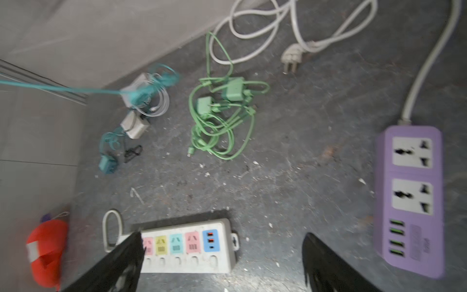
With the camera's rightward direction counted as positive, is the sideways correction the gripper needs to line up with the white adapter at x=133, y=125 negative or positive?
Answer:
negative
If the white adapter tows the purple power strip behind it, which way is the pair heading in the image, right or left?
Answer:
left
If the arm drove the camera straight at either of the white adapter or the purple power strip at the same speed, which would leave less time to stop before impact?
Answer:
the purple power strip
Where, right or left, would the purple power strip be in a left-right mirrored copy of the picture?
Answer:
left
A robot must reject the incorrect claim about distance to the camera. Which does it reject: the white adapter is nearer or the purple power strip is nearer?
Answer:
the white adapter is nearer
